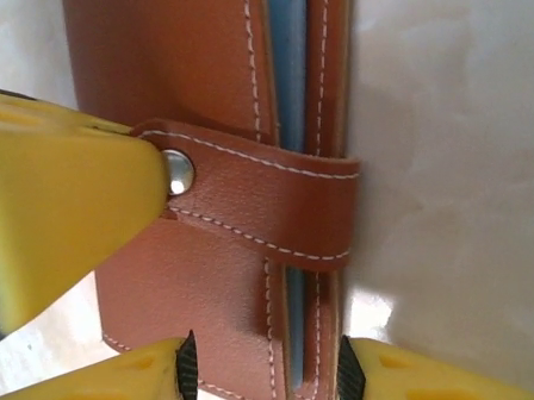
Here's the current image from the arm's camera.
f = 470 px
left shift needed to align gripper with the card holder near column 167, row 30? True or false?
true

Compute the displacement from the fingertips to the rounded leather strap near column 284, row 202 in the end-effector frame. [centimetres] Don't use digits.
zero centimetres to the right, three centimetres up, one centimetre forward

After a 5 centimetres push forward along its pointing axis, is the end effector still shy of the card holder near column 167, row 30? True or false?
false

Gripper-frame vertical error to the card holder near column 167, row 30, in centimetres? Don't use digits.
six centimetres up

